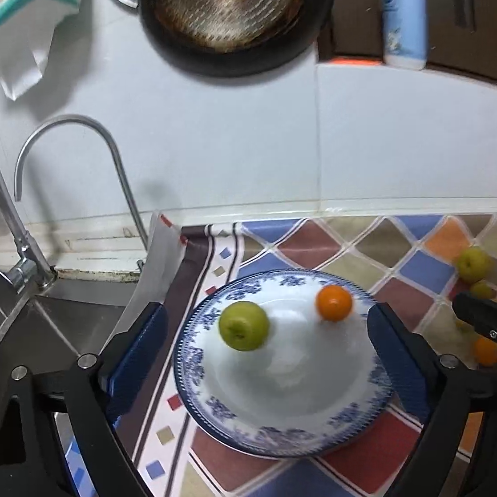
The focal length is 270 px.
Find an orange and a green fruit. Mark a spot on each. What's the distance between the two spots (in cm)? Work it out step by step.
Orange: at (333, 303), depth ≈ 25.8 cm
Green fruit: at (243, 325), depth ≈ 23.6 cm
Gap in the image plane ≈ 8.8 cm
Depth gap = 25.8 − 23.6 = 2.2 cm
Total distance = √(gap in the image plane² + depth gap²) = √(8.8² + 2.2²) = 9.1 cm
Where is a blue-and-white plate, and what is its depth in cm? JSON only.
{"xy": [227, 418], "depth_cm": 18.8}
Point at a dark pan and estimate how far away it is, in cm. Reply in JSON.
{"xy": [227, 4], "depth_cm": 20.5}
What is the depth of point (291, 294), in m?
0.309
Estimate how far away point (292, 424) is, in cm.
18.3
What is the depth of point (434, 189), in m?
0.359
